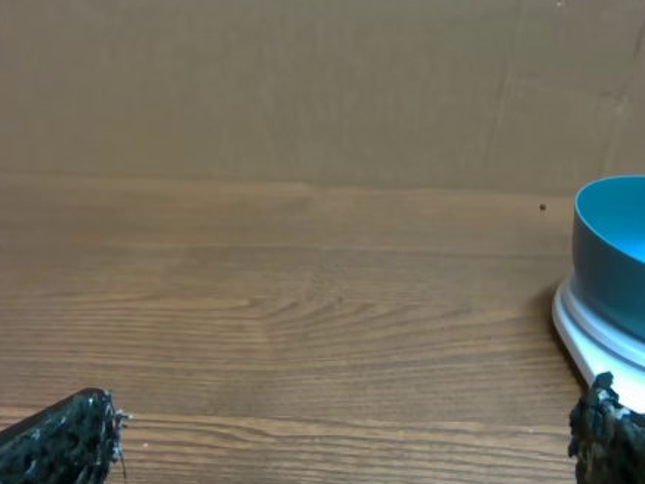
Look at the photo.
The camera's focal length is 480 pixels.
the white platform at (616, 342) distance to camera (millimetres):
303
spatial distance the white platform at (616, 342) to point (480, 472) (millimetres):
128
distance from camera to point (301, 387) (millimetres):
323
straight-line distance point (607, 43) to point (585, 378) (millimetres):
403
